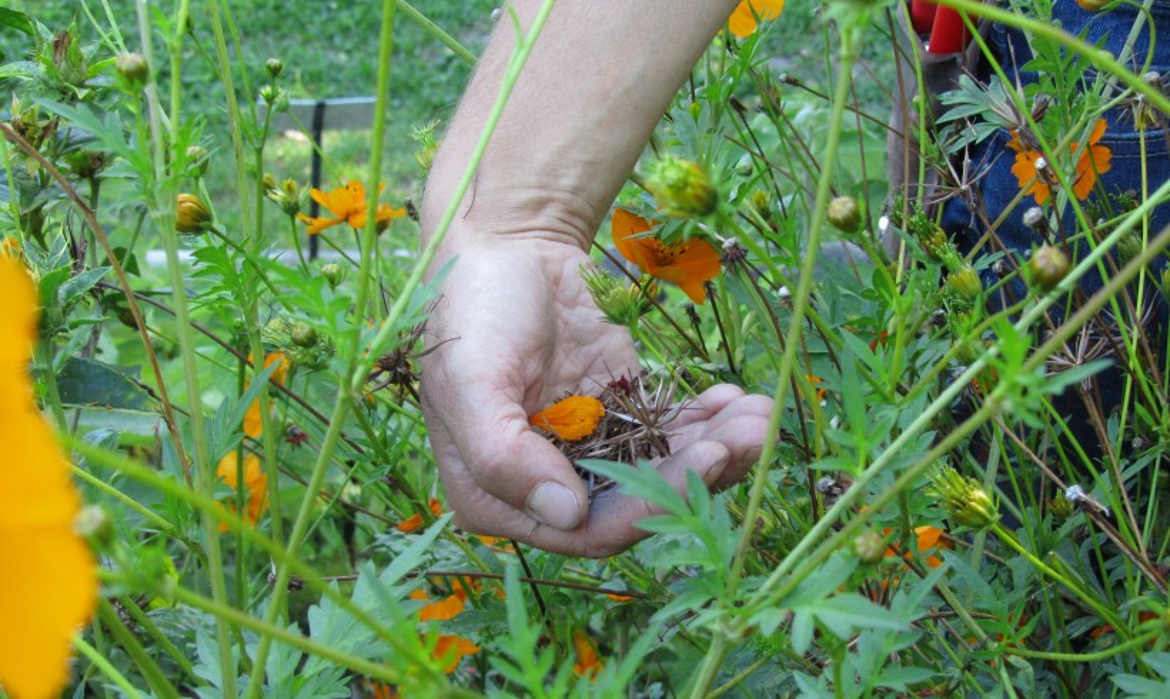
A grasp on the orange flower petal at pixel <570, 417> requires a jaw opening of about 1.5 cm.
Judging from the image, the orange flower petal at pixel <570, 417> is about 2.6 cm long.
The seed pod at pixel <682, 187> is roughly 1.5 cm across.
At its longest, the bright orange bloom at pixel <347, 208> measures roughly 4.5 cm.
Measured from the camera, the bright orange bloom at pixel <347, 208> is 74.7 cm away.
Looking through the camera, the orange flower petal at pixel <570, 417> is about 60.4 cm away.
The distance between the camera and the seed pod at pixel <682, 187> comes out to 45.8 cm.
